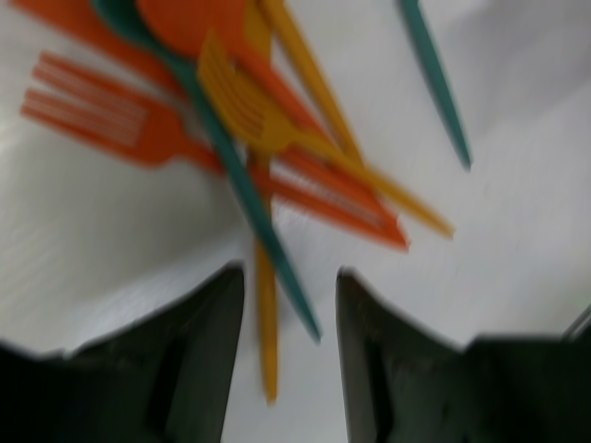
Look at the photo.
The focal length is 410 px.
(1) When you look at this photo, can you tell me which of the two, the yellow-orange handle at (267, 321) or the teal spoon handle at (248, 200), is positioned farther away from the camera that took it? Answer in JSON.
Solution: {"value": "yellow-orange handle"}
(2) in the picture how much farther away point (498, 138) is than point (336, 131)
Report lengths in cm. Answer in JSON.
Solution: {"value_cm": 6.0}
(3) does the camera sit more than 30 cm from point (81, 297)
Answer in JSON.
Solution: {"value": false}
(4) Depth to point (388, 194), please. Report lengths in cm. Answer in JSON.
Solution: {"value_cm": 19.7}
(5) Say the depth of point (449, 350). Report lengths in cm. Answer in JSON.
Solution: {"value_cm": 7.5}
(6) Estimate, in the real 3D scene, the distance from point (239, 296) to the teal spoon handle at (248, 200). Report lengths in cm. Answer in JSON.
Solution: {"value_cm": 3.6}
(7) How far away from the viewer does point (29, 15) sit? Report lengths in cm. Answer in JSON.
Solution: {"value_cm": 12.0}
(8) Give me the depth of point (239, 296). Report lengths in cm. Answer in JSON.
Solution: {"value_cm": 14.1}
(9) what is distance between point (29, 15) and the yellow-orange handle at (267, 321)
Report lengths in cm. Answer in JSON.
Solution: {"value_cm": 14.1}
